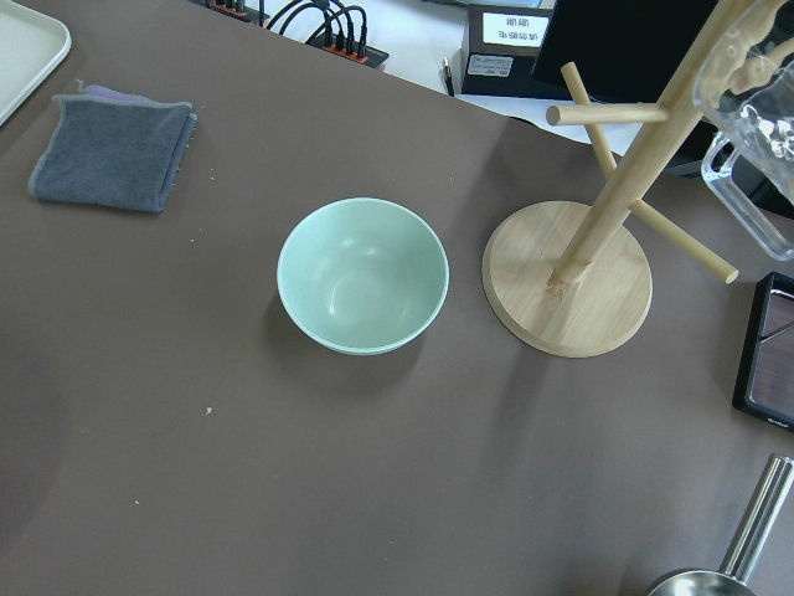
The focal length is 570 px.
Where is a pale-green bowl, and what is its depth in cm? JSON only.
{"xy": [361, 277], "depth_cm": 49.6}
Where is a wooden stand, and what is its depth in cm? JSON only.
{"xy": [568, 279], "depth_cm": 49.4}
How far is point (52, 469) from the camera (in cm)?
43.5
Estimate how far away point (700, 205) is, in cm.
55.3
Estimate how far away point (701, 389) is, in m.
0.481
